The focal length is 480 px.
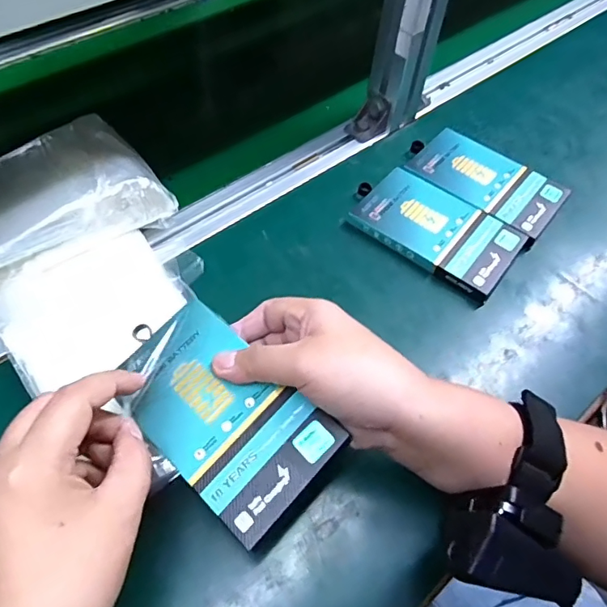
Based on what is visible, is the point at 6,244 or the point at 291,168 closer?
the point at 6,244

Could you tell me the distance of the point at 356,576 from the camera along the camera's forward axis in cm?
28.1

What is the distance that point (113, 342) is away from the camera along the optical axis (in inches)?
13.17

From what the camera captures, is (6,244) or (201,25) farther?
(201,25)

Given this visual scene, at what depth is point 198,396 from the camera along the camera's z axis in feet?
0.92

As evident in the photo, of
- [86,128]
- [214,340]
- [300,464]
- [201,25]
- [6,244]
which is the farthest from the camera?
[201,25]

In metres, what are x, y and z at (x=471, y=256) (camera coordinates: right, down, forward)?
(0.139, -0.039, 0.400)

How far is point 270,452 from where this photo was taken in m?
0.26

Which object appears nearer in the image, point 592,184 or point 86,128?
point 86,128

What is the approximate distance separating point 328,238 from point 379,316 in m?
0.09

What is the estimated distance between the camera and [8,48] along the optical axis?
583 mm

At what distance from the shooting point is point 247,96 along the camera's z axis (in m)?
0.86

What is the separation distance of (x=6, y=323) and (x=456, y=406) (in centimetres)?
30.0

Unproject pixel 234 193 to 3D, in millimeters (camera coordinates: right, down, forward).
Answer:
(-64, -102, 450)

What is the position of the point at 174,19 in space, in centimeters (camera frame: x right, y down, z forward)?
(-16.8, -37.1, 63.0)

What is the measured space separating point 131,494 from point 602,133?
1.846 feet

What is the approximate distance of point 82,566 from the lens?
19.9cm

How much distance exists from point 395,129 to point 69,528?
1.510 feet

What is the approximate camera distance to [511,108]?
1.763ft

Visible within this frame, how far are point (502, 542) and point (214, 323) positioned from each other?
19.5 cm

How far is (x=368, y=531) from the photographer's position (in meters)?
0.29

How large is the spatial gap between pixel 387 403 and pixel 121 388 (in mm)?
137

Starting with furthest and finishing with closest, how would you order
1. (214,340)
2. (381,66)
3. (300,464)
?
(381,66), (214,340), (300,464)
